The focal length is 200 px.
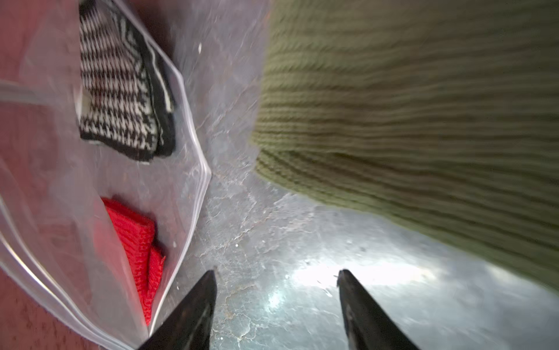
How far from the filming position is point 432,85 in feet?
0.32

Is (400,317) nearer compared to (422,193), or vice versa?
(422,193)

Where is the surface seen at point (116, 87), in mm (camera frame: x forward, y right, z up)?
(281, -230, 113)

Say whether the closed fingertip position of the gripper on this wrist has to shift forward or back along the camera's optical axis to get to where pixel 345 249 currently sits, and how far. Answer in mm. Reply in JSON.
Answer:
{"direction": "forward", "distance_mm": 53}

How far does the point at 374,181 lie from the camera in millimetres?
119

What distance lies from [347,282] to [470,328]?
0.09m

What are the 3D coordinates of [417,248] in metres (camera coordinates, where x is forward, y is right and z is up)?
(0.124, 0.089, -0.045)

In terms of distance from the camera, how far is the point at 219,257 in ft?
0.76

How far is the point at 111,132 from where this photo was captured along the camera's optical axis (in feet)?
1.02

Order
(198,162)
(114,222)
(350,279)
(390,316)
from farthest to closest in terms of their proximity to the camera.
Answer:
(114,222), (198,162), (390,316), (350,279)

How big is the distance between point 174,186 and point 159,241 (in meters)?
0.10

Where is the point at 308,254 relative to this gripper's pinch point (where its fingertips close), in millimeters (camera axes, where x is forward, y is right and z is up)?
(71, 26, -14)

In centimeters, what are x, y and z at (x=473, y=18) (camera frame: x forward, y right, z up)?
(9.3, 9.4, 6.8)

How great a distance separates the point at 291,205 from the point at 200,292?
4.13 inches

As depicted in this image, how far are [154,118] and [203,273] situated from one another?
19.5cm

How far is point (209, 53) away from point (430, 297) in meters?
0.27

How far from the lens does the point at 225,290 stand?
0.761 ft

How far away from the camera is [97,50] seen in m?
0.30

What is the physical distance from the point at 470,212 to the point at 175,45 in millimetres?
299

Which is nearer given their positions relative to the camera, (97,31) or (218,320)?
(218,320)

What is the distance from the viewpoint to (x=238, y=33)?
18.4 centimetres

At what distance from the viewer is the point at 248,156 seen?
0.632 feet

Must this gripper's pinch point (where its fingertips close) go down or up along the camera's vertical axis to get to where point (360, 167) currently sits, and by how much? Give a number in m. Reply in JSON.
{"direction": "up", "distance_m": 0.053}

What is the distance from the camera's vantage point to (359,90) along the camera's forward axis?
11.4cm

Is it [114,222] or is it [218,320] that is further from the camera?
[114,222]

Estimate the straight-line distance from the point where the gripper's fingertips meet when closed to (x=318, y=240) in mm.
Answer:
73

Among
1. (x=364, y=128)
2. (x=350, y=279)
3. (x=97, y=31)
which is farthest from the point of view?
(x=97, y=31)
